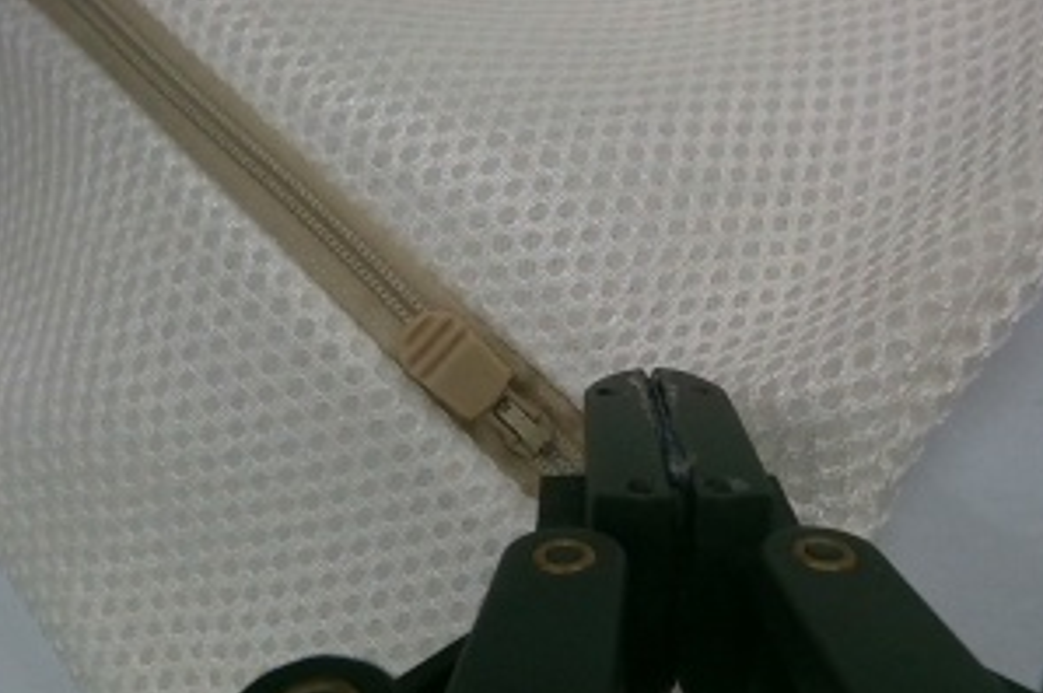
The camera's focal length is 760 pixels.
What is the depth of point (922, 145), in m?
0.106
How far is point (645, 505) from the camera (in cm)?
7.4
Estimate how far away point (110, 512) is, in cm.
11.0
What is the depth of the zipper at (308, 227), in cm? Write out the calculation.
Physical span ≈ 1.1 cm
Opposite edges: (287, 249), (342, 194)
Span in the image = √((342 - 287)² + (249 - 194)²) = 78 px
Distance from the camera = focal length · physical span / span in the image = 760 · 1.1 / 78 = 10.7 cm
